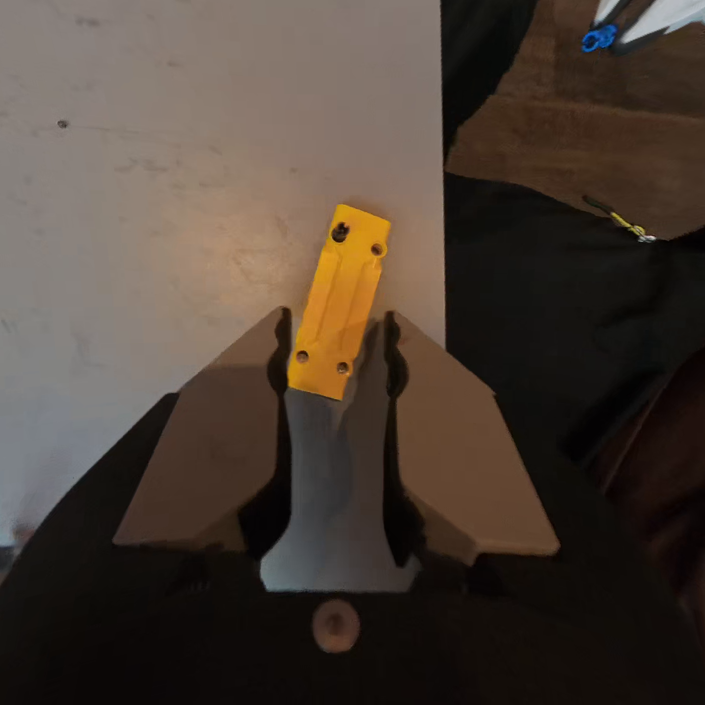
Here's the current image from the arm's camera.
How much distance separates the camera from the small blue pin at <597, 39>?
Maybe 13.4 centimetres.

What's the depth of the flat yellow block at <337, 303> in this frame?
14.3 centimetres from the camera.

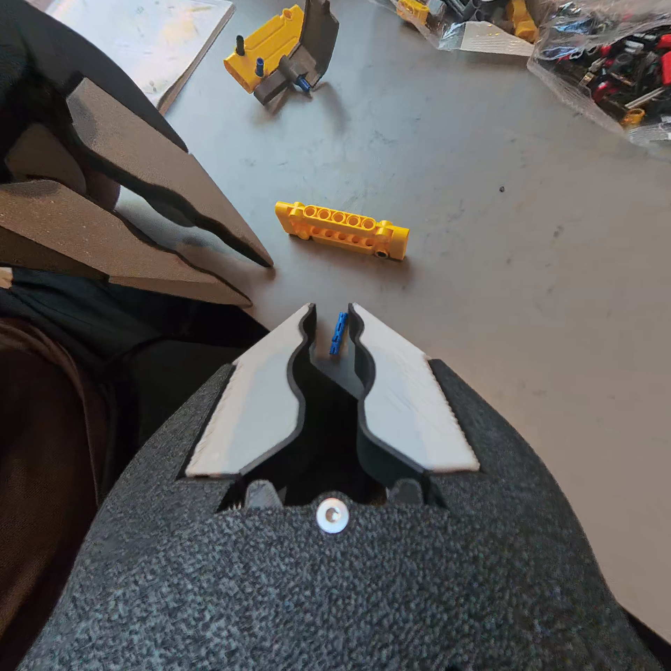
How much distance separates the camera from the small blue pin at <338, 333>?
Maybe 15.2 centimetres.

What's the depth of the yellow holed beam at <341, 230> in this frame?
15.0 centimetres from the camera.

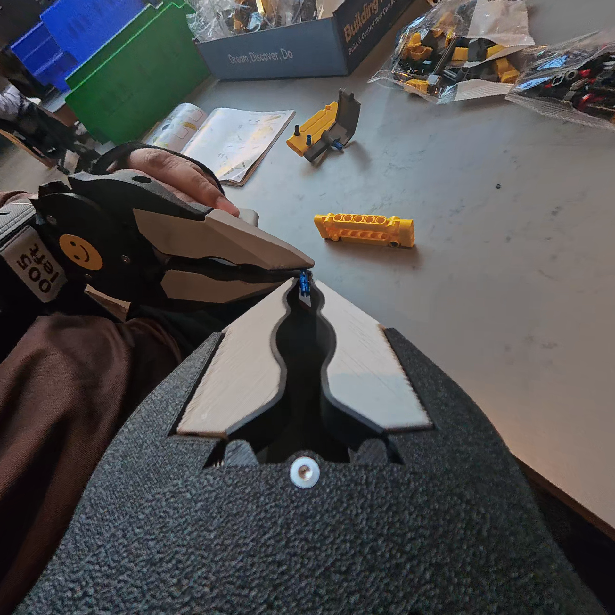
How much distance separates the camera from the open instruction booklet at <233, 139>?
Maybe 35.3 centimetres.

What's the depth of the yellow smiley sticker at <80, 252> in this frame?
16.0 centimetres from the camera.

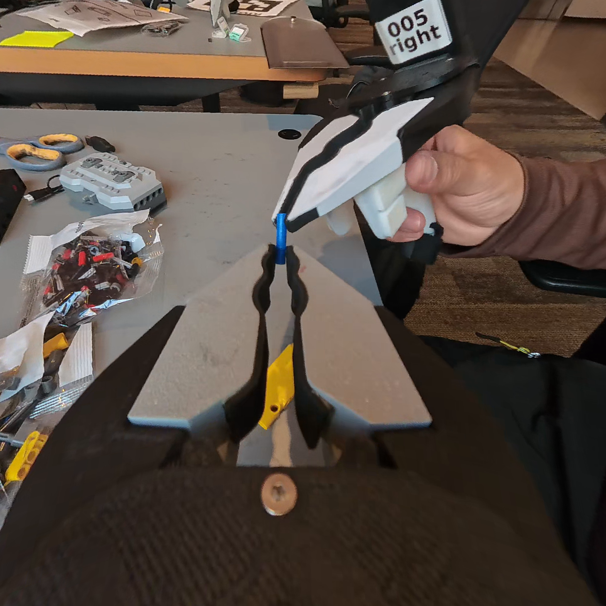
How much distance separates the camera from the point at <186, 439>?
Maybe 6.3 centimetres.

What's the depth of the point at <443, 380> in this frame?
7.7 centimetres from the camera.

